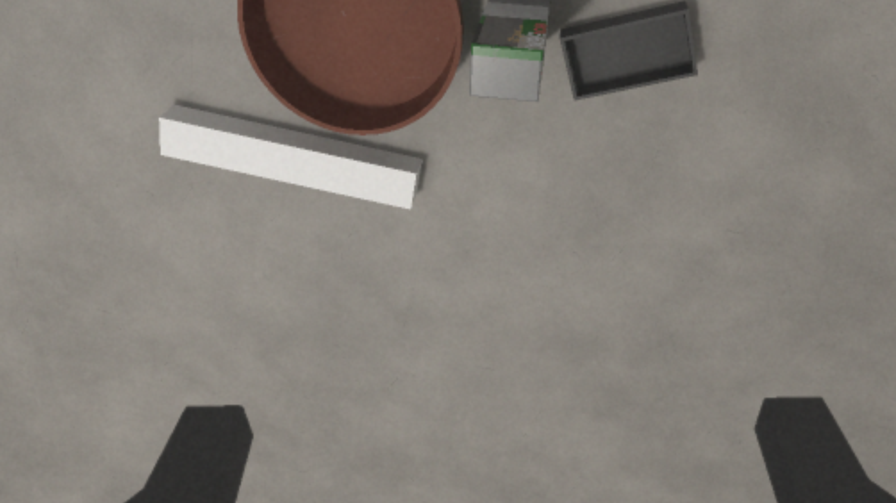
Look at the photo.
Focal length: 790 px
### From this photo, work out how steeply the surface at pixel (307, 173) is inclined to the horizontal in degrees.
0

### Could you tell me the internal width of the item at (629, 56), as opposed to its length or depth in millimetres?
32

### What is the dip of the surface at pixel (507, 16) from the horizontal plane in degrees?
90

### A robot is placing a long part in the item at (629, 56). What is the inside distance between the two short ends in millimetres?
62

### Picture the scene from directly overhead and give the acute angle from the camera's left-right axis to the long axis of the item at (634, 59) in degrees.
17

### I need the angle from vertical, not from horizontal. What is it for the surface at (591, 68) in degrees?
90

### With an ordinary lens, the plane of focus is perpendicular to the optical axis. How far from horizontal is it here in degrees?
35

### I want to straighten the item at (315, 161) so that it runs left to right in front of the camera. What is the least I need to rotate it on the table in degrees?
9

